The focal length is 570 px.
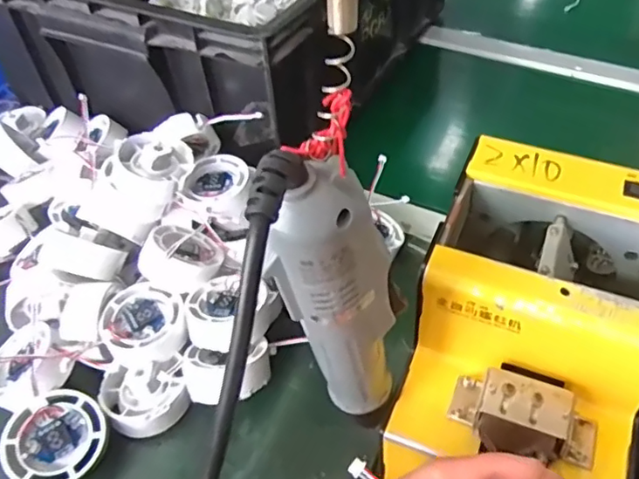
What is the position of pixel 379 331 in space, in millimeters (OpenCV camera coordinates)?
(27, 40, 255)

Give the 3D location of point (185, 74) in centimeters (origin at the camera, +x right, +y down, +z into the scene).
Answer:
(-11.4, -14.4, 50.4)

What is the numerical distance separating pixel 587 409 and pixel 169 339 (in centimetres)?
26.8

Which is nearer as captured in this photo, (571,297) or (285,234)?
(285,234)

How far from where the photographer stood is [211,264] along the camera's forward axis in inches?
16.97

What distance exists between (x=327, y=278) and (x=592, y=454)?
0.601 ft

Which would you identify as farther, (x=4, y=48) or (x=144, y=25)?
(x=4, y=48)

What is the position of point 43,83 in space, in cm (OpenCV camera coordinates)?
(-27.3, -15.9, 60.4)

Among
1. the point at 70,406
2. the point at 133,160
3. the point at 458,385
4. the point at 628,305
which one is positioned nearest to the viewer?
the point at 628,305

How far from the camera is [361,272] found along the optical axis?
212 mm

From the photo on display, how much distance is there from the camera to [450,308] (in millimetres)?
297

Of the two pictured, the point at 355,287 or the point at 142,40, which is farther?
the point at 142,40

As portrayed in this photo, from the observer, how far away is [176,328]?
16.27 inches

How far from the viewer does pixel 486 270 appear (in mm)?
284

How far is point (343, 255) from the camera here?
0.645ft

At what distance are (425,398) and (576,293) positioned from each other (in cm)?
10.1

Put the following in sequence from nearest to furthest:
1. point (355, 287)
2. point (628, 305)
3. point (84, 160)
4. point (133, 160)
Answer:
1. point (355, 287)
2. point (628, 305)
3. point (133, 160)
4. point (84, 160)

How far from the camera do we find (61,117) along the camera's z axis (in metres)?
0.589

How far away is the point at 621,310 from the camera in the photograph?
263 millimetres

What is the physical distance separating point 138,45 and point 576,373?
41.2 centimetres

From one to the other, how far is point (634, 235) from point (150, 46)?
0.391 meters

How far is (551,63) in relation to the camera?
2.253ft

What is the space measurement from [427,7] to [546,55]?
0.174m
